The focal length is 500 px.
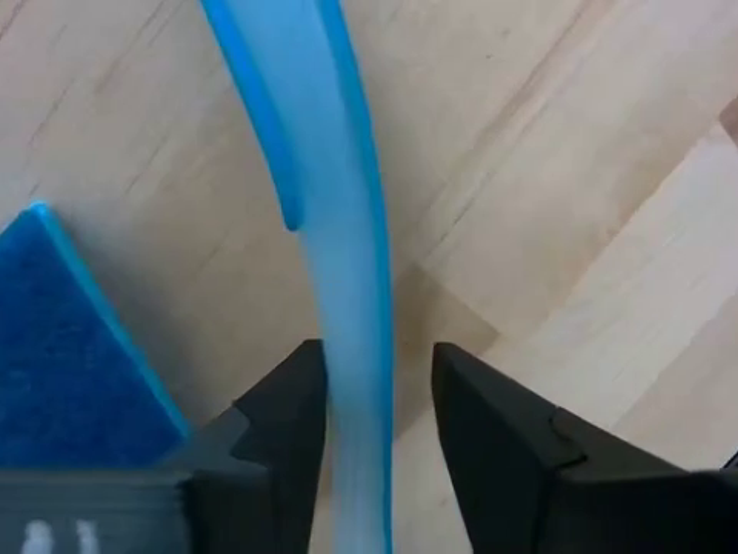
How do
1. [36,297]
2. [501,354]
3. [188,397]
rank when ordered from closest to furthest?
1. [36,297]
2. [188,397]
3. [501,354]

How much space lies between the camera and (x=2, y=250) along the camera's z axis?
2.96 inches

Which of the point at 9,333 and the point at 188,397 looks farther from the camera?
the point at 188,397

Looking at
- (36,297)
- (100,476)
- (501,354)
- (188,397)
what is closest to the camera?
(100,476)

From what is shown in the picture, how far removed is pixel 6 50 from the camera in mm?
71

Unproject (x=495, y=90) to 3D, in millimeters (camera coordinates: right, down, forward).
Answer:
(24, -36, 96)

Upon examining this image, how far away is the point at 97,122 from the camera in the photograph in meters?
0.078

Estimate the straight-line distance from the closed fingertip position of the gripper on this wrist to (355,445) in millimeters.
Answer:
19

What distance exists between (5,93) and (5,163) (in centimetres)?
1.1

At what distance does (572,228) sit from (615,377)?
0.046 metres

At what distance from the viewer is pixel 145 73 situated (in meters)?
0.077

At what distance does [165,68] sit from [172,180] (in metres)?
0.018

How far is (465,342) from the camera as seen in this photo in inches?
4.51

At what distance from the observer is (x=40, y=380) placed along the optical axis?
82 millimetres

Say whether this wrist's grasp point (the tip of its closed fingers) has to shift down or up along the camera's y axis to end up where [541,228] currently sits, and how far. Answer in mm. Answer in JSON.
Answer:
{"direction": "up", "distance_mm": 30}

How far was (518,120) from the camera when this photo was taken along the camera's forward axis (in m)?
0.100

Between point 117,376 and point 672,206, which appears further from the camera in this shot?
point 672,206

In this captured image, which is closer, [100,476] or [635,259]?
[100,476]

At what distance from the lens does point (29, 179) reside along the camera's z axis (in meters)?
0.077

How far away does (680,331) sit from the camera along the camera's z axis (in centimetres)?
13.4

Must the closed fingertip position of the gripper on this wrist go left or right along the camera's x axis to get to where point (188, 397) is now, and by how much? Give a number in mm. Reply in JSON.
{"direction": "left", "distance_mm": 40}

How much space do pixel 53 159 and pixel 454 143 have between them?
7.1 centimetres

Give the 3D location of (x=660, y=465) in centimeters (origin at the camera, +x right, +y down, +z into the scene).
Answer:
(3.6, 2.3, 6.2)

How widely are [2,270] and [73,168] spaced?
0.020 m

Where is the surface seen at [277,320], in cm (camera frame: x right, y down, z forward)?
(-1.8, 0.9, 9.9)

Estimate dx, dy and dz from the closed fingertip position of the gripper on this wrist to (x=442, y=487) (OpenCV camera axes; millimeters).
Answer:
(15, 34, 18)

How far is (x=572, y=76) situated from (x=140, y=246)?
8.9cm
